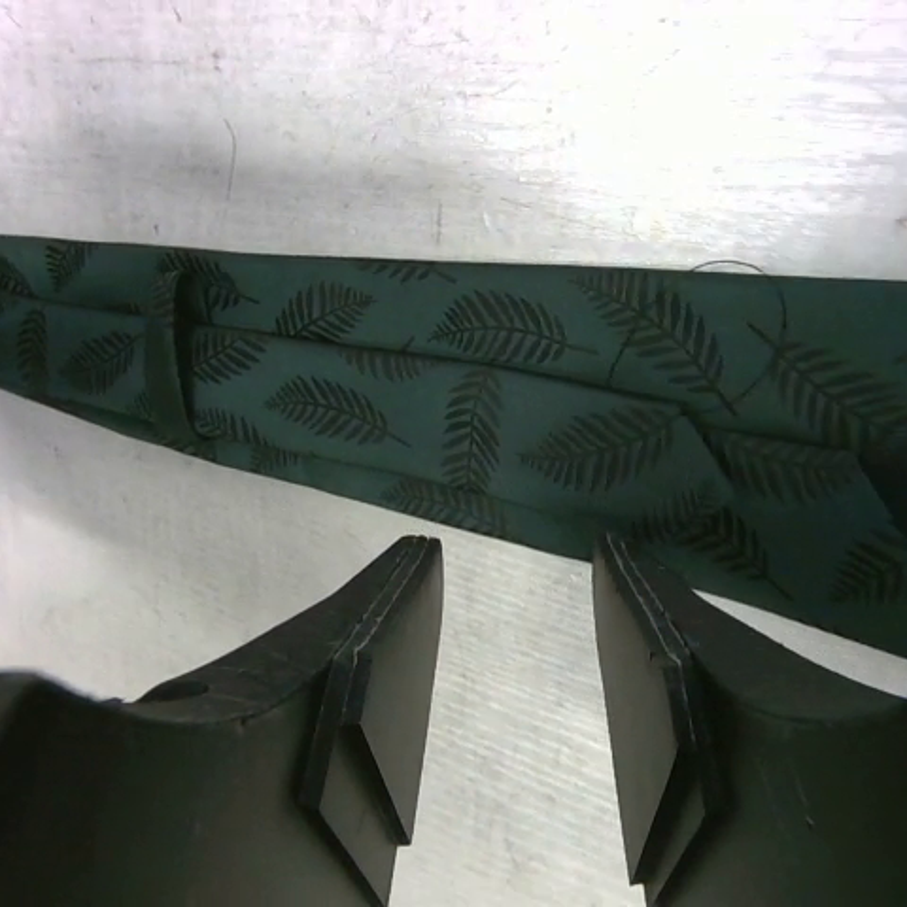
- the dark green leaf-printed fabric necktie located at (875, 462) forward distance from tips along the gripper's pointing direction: 12 millimetres
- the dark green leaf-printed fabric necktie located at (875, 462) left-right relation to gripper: right
